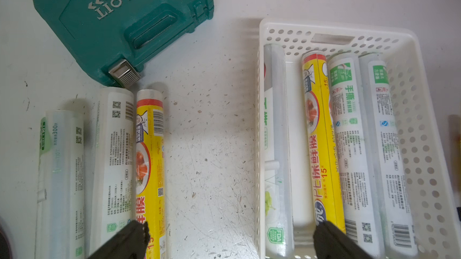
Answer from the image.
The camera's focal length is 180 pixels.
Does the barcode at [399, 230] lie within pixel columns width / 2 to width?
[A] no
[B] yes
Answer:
B
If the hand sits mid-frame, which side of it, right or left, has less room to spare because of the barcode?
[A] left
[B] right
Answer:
B
